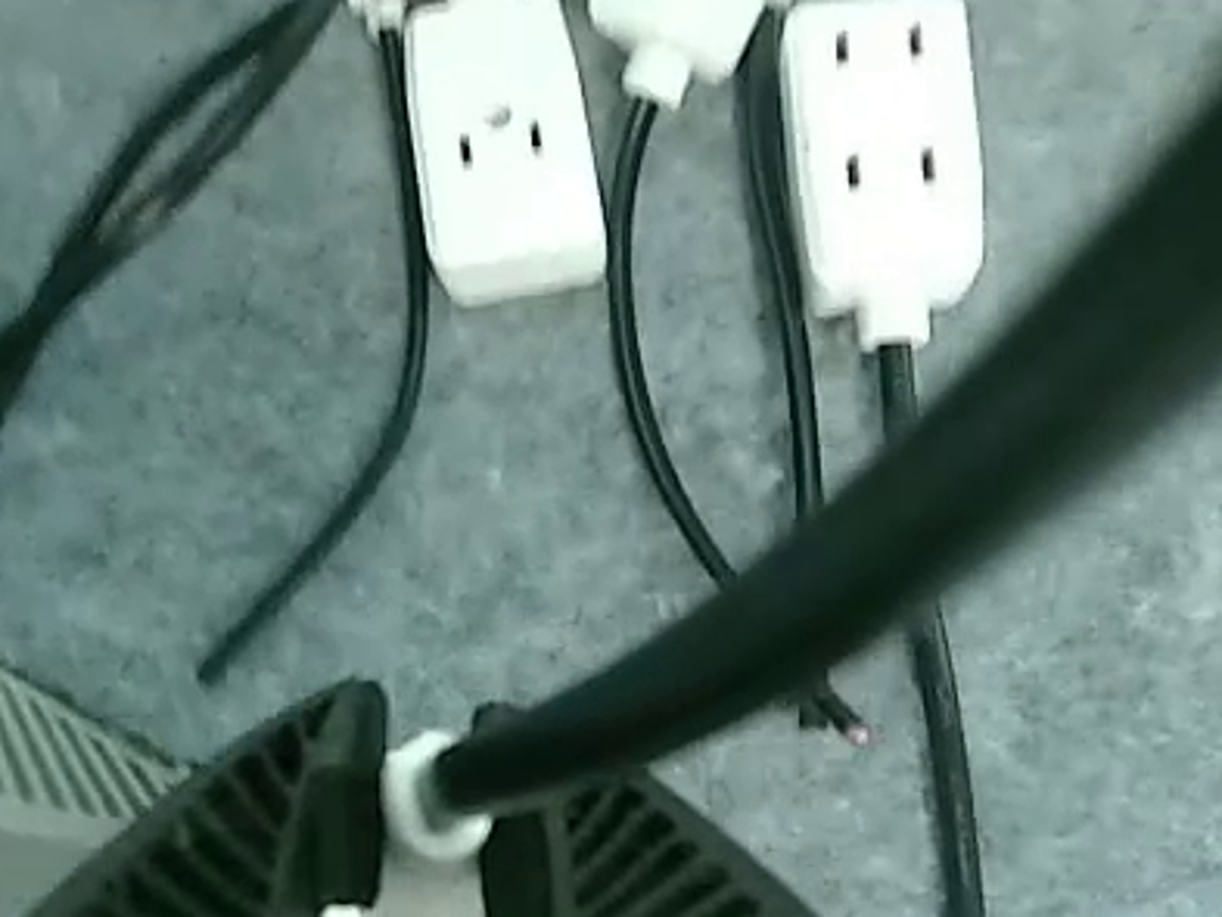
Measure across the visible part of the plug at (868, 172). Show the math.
Actual size ≈ 3.0 cm
Edge pixels: (793, 180), (979, 162)
Size in pixels = √((979 − 793)² + (180 − 162)²) = 187 px
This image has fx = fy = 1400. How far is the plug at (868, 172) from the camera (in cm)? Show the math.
Distance = focal length × actual size / size in pixels = 1400 × 3.0 / 187 = 22.5 cm
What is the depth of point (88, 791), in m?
0.135
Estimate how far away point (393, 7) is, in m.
0.252
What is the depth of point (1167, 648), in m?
0.224
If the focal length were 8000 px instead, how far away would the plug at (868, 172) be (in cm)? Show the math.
Distance = focal length × actual size / size in pixels = 8000 × 3.0 / 187 = 128.3 cm
